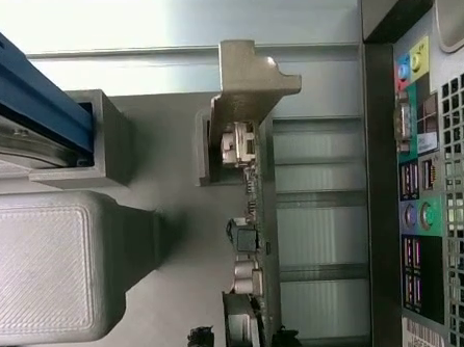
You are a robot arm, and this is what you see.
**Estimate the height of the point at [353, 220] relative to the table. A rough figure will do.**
approximately 0 cm

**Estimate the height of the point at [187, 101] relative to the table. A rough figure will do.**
approximately 0 cm

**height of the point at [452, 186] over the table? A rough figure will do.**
approximately 6 cm

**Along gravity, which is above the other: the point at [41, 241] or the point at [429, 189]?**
the point at [41, 241]

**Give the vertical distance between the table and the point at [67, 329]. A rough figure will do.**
approximately 14 cm

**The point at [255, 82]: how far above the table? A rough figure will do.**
approximately 12 cm

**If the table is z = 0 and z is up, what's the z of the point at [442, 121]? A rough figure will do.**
approximately 6 cm

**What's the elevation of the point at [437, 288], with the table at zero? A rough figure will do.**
approximately 5 cm

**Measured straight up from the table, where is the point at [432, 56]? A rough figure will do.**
approximately 5 cm

